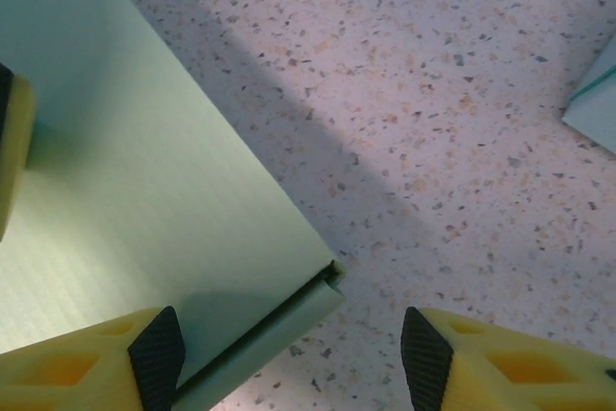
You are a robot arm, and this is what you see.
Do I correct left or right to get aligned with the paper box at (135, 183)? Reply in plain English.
Left, I think.
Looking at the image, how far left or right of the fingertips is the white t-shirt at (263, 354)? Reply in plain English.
I can't answer that: there isn't a white t-shirt in the photo.
